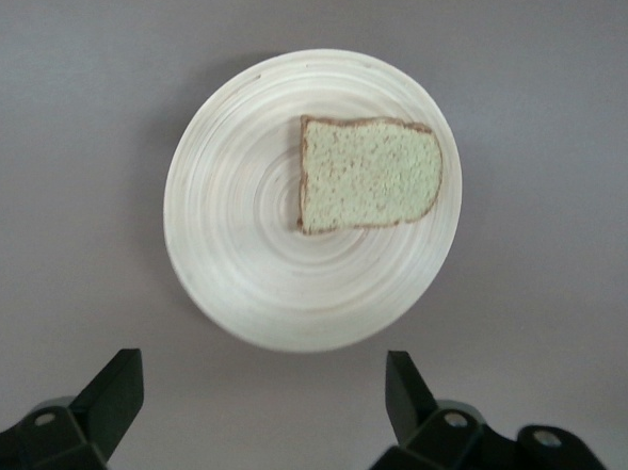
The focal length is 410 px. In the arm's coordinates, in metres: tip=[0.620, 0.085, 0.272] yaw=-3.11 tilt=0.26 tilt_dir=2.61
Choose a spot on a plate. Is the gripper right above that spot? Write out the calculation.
Plate: at (244, 226)
Where the gripper would land: (222, 227)
Error right in the picture ≈ 0.022 m
Error up in the picture ≈ -0.002 m
Picture right, in the arm's axes = (cos(yaw), sin(yaw)) = (cos(-3.11), sin(-3.11)) = (-1.000, -0.032)
Picture up, in the arm's axes = (-sin(yaw), cos(yaw)) = (0.032, -1.000)
Move = error right × picture right + error up × picture up = 0.022 × (-1.000, -0.032) + (-0.002) × (0.032, -1.000) = (-0.022, 0.001) m
New position = tip + move = (0.620, 0.085) + (-0.022, 0.001) = (0.598, 0.086) m
Length of the move = √((-0.022)² + 0.001²) = 0.022 m
Lined up (within 0.02 m)? 0.022 ≥ 0.02, so no
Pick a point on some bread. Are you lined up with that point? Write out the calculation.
Bread: at (371, 175)
Where the gripper would land: (222, 227)
Error right in the picture ≈ 0.148 m
Error up in the picture ≈ 0.045 m
Picture right, in the arm's axes = (cos(yaw), sin(yaw)) = (cos(-3.11), sin(-3.11)) = (-1.000, -0.032)
Picture up, in the arm's axes = (-sin(yaw), cos(yaw)) = (0.032, -1.000)
Move = error right × picture right + error up × picture up = 0.148 × (-1.000, -0.032) + 0.045 × (0.032, -1.000) = (-0.147, -0.050) m
New position = tip + move = (0.620, 0.085) + (-0.147, -0.050) = (0.473, 0.035) m
Length of the move = √((-0.147)² + (-0.050)²) = 0.155 m
Lined up (within 0.02 m)? 0.155 ≥ 0.02, so no
